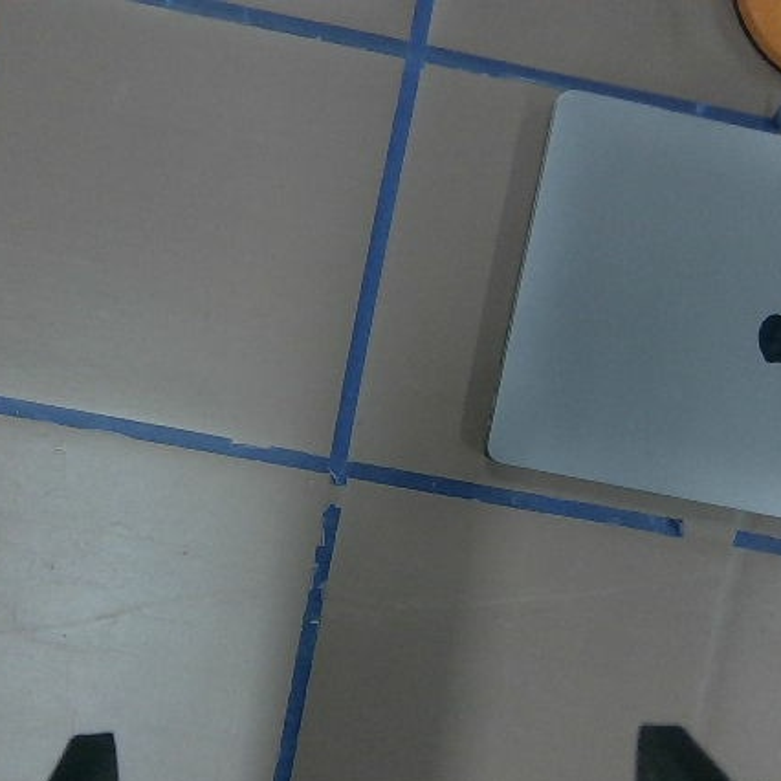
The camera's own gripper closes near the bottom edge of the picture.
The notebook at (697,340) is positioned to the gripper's right.
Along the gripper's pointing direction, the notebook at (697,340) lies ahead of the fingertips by 33.6 cm.
